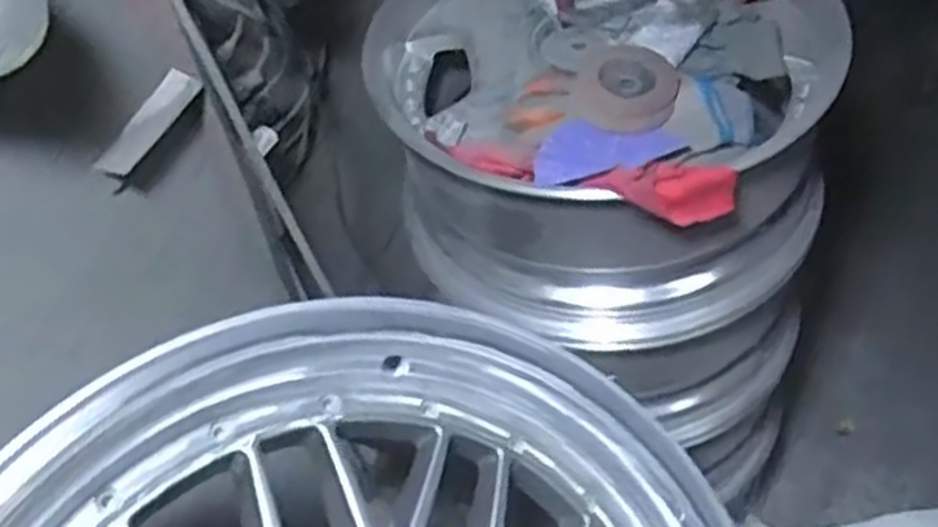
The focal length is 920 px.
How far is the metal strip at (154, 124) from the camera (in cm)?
80.1
